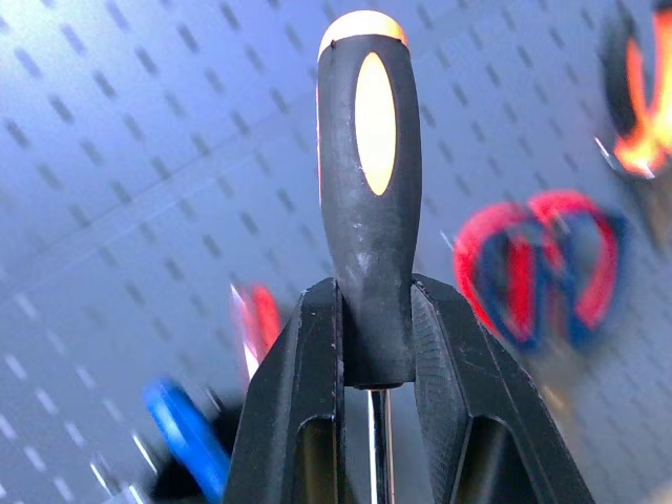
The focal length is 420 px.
When the orange-and-black handle @ (368, 189) and point (559, 153) are compared by camera distance, the farther is point (559, 153).
Straight-line distance, point (209, 194) to the orange-and-black handle @ (368, 189): 7 inches.
The range from the camera to point (629, 410) is 14 inches.
